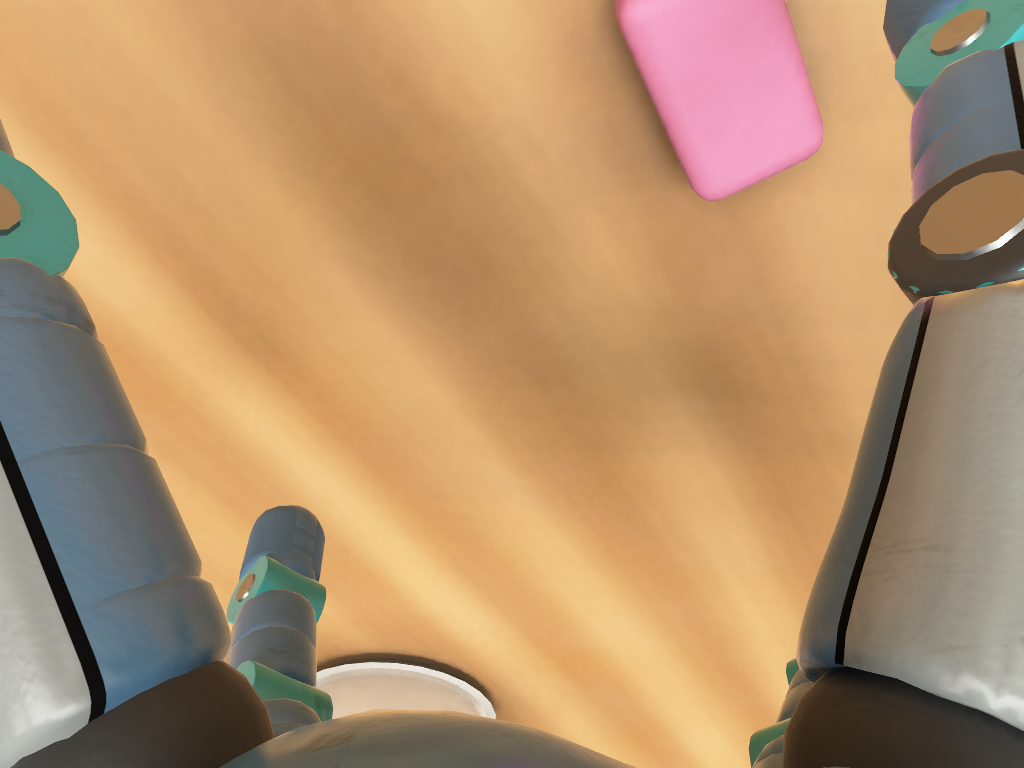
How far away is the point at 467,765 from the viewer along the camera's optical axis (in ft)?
0.107

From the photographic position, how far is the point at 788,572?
25.4 centimetres

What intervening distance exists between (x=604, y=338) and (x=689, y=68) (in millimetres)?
75

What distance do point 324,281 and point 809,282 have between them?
119 mm

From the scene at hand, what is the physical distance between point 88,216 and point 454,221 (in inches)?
3.37

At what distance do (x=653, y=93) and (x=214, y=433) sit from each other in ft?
0.510

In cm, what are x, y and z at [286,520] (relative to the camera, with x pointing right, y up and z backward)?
(-4.7, -2.9, -15.3)

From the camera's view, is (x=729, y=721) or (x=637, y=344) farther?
(x=729, y=721)

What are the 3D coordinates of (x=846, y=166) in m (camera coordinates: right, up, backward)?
(0.073, 0.048, -0.160)

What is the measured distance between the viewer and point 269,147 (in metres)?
0.159

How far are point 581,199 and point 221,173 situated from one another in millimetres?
81

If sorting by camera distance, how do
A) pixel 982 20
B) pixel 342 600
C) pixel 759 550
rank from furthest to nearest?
pixel 342 600, pixel 759 550, pixel 982 20

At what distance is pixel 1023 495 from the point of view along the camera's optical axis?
4.6 centimetres

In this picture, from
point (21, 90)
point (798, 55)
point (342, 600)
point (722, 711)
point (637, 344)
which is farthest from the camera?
point (722, 711)

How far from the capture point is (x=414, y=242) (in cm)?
17.4

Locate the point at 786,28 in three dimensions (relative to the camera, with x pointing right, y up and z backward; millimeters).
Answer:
(48, 62, -128)

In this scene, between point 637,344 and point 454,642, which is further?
point 454,642

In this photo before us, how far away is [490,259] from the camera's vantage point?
0.176 meters

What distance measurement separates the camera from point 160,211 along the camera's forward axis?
0.556 feet

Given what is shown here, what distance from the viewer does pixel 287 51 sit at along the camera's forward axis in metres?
0.146

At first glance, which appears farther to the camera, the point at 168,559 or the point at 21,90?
the point at 21,90

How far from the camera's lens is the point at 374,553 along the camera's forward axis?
252 mm

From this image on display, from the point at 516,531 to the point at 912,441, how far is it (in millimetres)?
198
